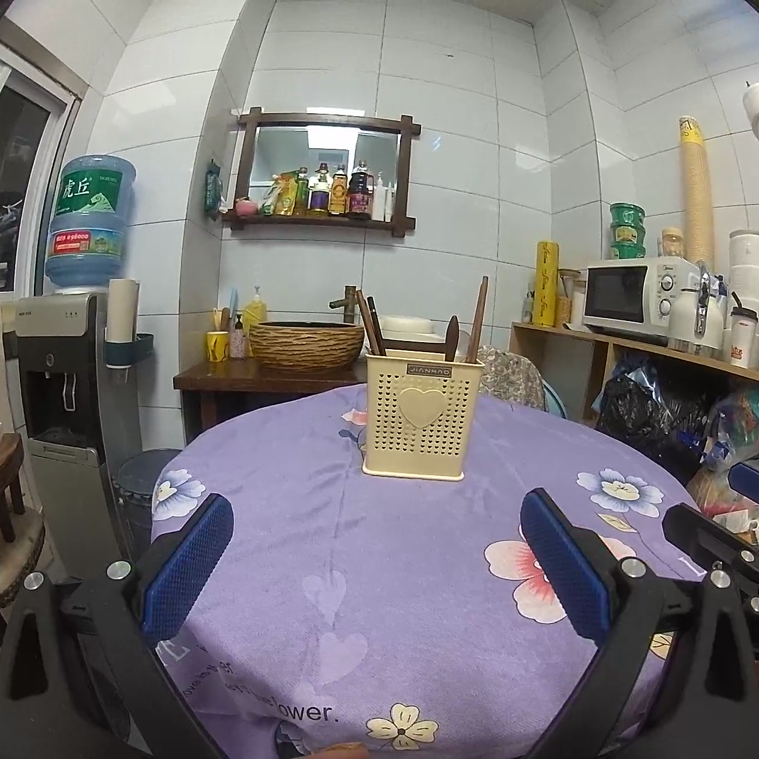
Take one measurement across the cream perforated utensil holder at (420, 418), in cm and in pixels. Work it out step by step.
Actual size: about 12.9 cm
Edges: (367, 411), (472, 418)
Size in the image = sqrt((472 - 367)^2 + (418 - 411)^2) = 105 px
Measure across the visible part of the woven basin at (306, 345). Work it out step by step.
Actual size: about 14.5 cm
Edges: (305, 371), (306, 322)
Size in the image = sqrt((306 - 305)^2 + (371 - 322)^2) = 49 px
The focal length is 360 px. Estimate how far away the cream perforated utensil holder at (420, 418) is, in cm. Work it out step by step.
Depth = focal length * actual size / size in the image = 360 * 12.9 / 105 = 44.2 cm
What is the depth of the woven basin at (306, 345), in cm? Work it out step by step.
Depth = focal length * actual size / size in the image = 360 * 14.5 / 49 = 106.5 cm
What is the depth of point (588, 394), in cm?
124.1
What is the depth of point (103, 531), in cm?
77.3
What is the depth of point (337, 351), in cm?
106.3
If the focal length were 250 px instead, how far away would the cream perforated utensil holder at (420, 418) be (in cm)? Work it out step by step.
Depth = focal length * actual size / size in the image = 250 * 12.9 / 105 = 30.7 cm
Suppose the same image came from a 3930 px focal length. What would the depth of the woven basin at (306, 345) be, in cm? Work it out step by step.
Depth = focal length * actual size / size in the image = 3930 * 14.5 / 49 = 1163.0 cm
